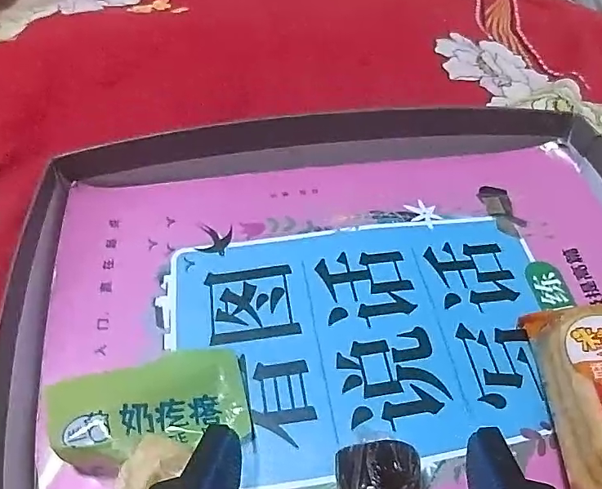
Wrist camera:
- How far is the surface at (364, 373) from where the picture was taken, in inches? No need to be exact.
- about 7 in
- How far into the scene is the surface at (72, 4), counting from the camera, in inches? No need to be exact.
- about 18 in
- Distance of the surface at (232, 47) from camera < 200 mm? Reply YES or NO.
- NO
